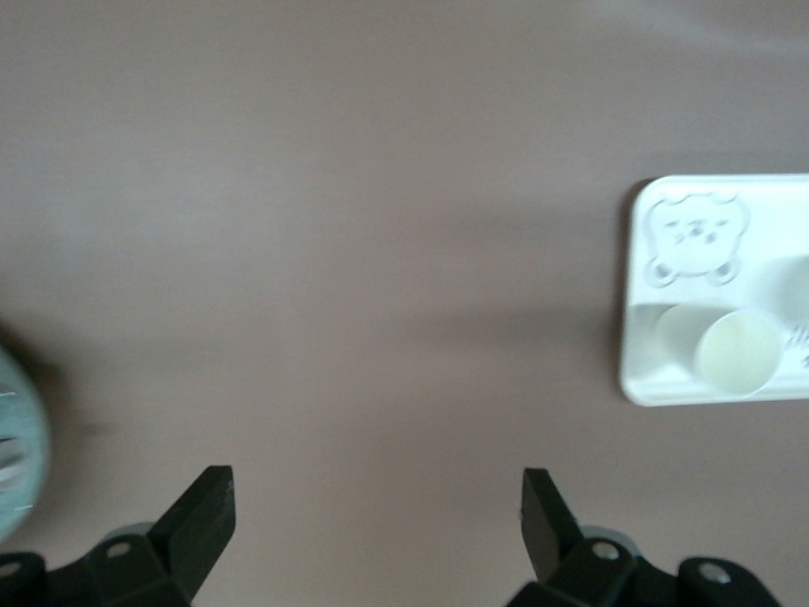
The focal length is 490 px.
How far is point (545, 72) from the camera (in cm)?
43.1
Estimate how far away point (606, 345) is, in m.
0.48
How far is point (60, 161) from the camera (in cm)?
41.4
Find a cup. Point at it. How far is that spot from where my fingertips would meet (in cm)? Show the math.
Where the fingertips would meet: at (377, 494), depth: about 16.4 cm
Cup: at (731, 348), depth: about 41.3 cm
Ahead = object depth - fingertip depth = 41.3 - 16.4 = 24.9 cm
Right of the fingertips: about 28.5 cm
Down from the fingertips: about -2.9 cm
Straight-line distance = sqrt(ahead^2 + right^2 + down^2) = sqrt(24.9^2 + 28.5^2 + (-2.9)^2) = 38.0 cm
